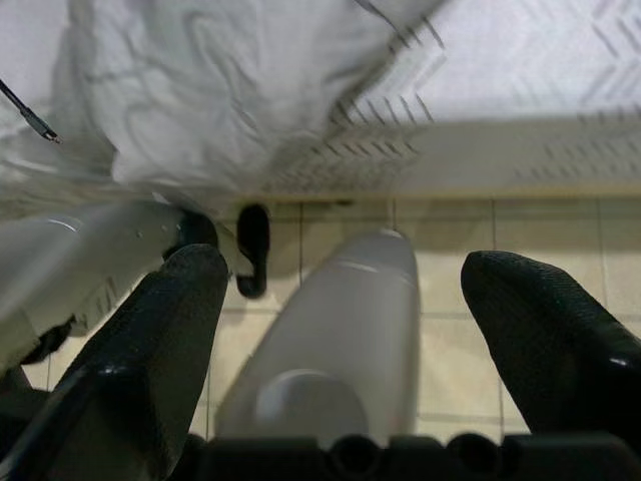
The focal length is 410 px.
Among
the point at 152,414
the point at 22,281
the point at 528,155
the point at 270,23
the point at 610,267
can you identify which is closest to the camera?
the point at 152,414

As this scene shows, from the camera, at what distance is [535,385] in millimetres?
75

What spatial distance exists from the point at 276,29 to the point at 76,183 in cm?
29.2

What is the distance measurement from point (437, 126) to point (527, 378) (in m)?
0.348

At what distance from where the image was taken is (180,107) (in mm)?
347

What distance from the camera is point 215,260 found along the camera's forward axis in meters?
0.098

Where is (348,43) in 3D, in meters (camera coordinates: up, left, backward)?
(0.150, -0.022, -0.315)

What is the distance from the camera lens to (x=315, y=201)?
79.0 centimetres

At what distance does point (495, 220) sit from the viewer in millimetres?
751

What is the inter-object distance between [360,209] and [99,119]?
491 millimetres

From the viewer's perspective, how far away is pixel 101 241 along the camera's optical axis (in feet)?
1.165

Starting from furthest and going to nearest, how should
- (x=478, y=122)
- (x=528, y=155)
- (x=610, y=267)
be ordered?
1. (x=610, y=267)
2. (x=528, y=155)
3. (x=478, y=122)

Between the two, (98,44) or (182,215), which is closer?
(98,44)

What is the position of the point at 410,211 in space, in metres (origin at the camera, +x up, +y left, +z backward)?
(0.047, -0.169, -0.769)

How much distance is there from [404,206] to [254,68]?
49.8 centimetres

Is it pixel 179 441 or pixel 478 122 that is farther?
pixel 478 122

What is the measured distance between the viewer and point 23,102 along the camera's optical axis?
395 mm

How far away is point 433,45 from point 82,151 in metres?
0.362

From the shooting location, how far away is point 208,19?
0.333 m

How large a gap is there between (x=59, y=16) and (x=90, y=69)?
7.7 cm

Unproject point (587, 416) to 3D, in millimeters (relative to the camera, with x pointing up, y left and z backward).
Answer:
(-28, -41, -63)

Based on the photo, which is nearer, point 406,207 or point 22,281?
point 22,281

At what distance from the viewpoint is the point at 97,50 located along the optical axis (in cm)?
35.2
